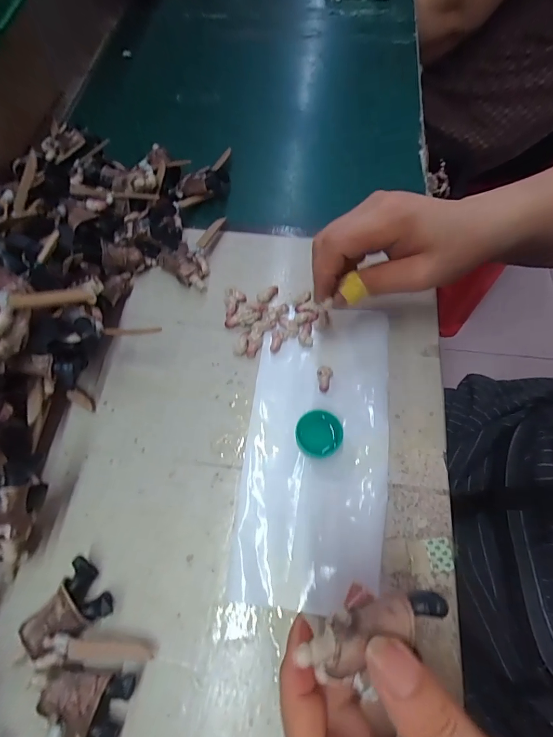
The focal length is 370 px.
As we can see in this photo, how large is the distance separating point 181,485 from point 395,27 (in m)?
0.605

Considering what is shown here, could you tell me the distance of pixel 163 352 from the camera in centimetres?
29.5

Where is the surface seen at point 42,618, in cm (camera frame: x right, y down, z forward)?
(-13.2, 14.1, 20.7)

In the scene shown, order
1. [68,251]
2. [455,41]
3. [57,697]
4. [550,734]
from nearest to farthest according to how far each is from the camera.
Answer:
[57,697] < [68,251] < [550,734] < [455,41]

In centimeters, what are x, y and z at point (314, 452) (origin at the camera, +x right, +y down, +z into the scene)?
(2.6, 5.8, 25.0)

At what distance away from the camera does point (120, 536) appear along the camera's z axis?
9.39 inches

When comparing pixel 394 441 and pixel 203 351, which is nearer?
pixel 394 441

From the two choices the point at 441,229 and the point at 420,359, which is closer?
the point at 441,229

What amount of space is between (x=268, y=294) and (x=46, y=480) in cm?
21.5

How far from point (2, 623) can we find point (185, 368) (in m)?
0.190

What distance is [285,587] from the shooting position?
8.86 inches

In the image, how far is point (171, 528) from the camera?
9.51 inches

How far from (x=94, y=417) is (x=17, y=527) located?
0.087 m

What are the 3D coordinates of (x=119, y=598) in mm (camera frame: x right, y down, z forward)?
(-96, 141, 224)

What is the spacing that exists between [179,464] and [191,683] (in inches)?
4.85

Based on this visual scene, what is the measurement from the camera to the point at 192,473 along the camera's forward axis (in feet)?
0.837

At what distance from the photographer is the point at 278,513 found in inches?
9.53

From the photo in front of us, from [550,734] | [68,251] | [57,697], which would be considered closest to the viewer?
[57,697]

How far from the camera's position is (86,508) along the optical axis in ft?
0.803

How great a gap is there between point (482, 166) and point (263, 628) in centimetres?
76.3

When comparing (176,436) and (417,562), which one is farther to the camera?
(176,436)

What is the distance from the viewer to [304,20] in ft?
1.606

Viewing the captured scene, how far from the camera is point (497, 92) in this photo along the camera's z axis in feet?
1.902
